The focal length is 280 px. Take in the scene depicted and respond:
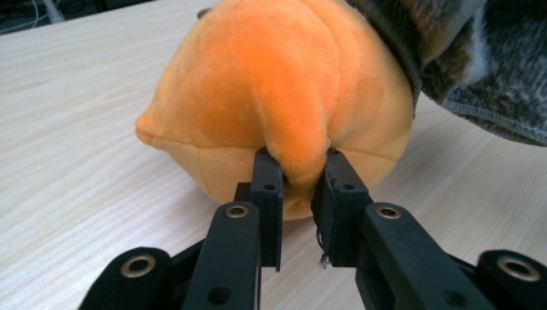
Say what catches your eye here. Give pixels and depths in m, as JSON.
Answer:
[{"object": "orange plush toy", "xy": [278, 83], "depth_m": 0.088}, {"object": "pale wooden worktop", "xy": [71, 129], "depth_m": 0.222}, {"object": "grey fuzzy cloth", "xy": [476, 71], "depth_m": 0.132}]

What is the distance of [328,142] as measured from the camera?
0.327 feet

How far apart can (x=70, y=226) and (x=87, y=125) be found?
3.59 inches

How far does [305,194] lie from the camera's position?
3.81 inches

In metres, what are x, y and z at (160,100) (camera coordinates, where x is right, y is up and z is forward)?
(-0.047, 0.023, 0.116)

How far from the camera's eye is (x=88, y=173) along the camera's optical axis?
0.643ft

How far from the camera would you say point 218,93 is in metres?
0.092

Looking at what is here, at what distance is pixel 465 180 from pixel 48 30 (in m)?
0.449

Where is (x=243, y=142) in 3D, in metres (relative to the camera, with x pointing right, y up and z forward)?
(-0.011, 0.004, 0.100)

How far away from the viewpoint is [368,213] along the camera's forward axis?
0.230ft

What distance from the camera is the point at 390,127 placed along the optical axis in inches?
4.62

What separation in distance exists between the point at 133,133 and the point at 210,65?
160mm

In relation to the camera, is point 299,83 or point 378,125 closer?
point 299,83

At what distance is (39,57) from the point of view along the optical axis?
0.283m

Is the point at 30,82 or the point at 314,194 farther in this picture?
the point at 30,82

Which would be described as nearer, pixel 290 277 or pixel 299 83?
pixel 299 83

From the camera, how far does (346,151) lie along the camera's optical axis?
0.113 m

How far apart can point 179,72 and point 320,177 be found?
0.203 feet
